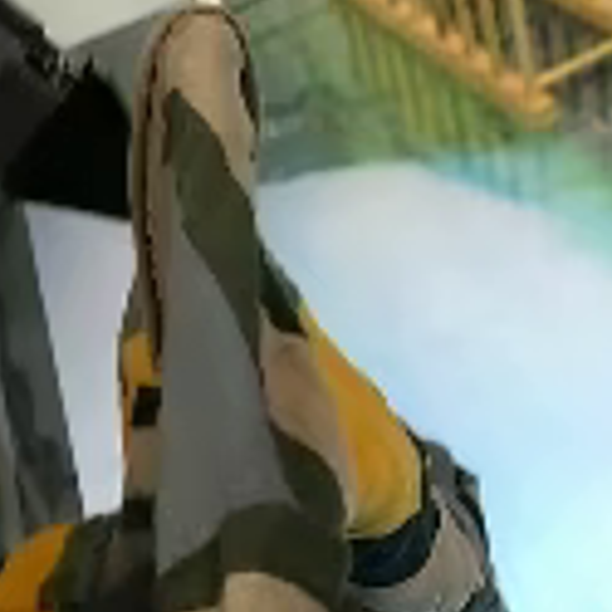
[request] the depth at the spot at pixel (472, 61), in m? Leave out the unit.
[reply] 0.866
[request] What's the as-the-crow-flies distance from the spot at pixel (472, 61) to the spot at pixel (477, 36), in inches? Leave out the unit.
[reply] 1.3
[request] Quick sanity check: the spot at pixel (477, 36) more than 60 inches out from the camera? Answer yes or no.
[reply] no
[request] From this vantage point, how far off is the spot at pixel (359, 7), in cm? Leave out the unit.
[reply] 98.7
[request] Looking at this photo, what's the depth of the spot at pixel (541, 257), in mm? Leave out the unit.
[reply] 690
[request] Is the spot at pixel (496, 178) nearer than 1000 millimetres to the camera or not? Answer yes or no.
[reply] yes
